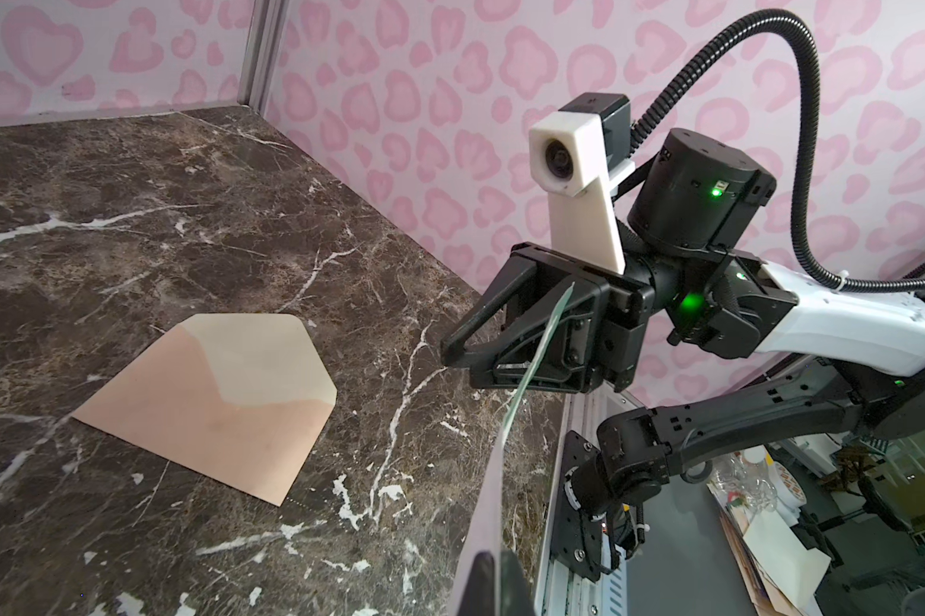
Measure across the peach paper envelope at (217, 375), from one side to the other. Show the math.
Physical size ≈ 15.3 cm
Opposite edges: (179, 464), (245, 313)
Apparent size = √((245 − 179)² + (464 − 313)²) = 165 px
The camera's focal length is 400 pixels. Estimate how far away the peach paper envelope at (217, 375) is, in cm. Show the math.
Distance from the camera = focal length × physical size ÷ apparent size = 400 × 15.3 ÷ 165 = 37.1 cm
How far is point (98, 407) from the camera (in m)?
0.308
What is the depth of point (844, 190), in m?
0.578
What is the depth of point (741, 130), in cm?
57.6
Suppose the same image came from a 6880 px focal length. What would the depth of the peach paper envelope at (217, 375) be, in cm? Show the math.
Distance from the camera = focal length × physical size ÷ apparent size = 6880 × 15.3 ÷ 165 = 638.0 cm
